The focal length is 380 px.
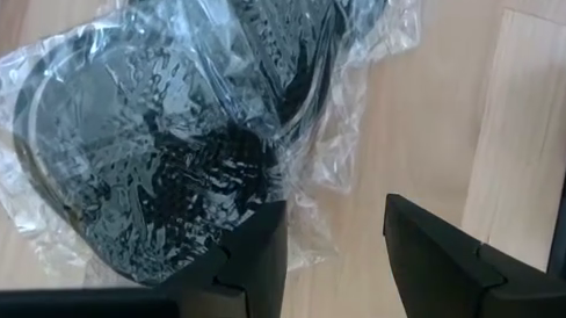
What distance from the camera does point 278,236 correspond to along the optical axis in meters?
0.09

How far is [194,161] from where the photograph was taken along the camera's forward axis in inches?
4.97

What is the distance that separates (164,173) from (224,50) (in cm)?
4.6

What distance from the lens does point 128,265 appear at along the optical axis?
0.13 m

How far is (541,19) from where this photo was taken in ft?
0.50

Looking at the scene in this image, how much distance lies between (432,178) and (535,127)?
0.05m

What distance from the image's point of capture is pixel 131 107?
0.407 feet

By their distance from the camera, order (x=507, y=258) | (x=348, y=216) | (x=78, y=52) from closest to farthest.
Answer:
(x=507, y=258)
(x=78, y=52)
(x=348, y=216)

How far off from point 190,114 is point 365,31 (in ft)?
0.24

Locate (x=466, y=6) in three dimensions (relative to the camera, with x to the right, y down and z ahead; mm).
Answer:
(77, -64, 150)

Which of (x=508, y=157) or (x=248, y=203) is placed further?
(x=508, y=157)

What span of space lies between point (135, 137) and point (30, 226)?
0.05 meters

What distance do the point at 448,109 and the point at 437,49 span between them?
0.99 inches

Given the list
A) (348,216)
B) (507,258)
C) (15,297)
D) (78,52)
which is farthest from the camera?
(348,216)

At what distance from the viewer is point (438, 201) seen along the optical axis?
0.504 feet

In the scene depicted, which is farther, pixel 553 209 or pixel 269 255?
pixel 553 209

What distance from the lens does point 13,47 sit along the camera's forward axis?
0.439ft

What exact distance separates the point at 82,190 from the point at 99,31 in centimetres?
5.2

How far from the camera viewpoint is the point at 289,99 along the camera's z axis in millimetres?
129

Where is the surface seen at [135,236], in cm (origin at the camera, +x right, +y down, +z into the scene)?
(-4.9, 2.6, 12.8)

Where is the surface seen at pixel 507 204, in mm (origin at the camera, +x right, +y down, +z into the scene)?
(96, 20, 157)

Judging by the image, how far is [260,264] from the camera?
70 mm

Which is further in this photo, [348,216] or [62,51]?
[348,216]
